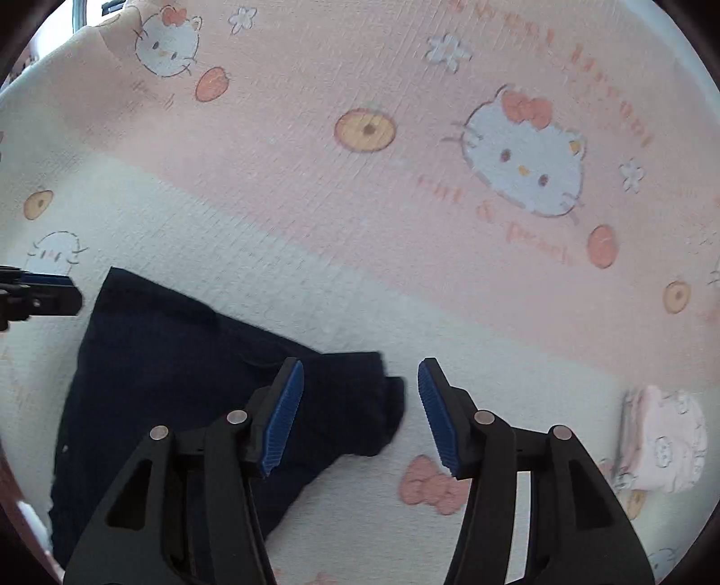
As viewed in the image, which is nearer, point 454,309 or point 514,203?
point 454,309

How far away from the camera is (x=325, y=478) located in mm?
119

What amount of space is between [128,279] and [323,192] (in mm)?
135

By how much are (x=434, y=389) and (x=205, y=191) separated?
0.539 feet

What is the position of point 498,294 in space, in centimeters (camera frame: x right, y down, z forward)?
(11.3, -0.5, 20.6)

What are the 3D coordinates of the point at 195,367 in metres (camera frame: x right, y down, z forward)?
(-0.080, 0.033, 0.116)

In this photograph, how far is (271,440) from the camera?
0.230ft

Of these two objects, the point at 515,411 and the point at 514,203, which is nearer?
the point at 515,411

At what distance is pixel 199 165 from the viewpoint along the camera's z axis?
0.15 meters

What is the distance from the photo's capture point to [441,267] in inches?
7.53

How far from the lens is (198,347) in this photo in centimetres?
12.0

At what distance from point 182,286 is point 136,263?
3.3 centimetres

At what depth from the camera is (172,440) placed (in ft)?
0.20

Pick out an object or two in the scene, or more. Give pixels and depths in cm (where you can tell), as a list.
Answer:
- navy garment [180,360]
- pink-and-white cartoon-cat bedsheet [315,279]: 15.1 cm

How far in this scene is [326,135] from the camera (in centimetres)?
20.6

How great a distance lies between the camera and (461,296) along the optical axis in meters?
0.19

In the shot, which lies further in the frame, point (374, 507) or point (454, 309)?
point (454, 309)

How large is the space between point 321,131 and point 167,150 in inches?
5.07
